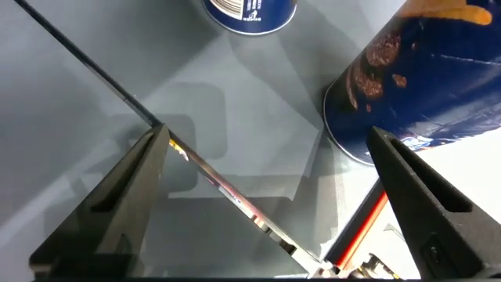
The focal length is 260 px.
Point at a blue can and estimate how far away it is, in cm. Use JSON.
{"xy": [249, 16], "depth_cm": 16.1}
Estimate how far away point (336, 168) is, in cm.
15.6
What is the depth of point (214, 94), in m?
0.162
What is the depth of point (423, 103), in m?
0.098
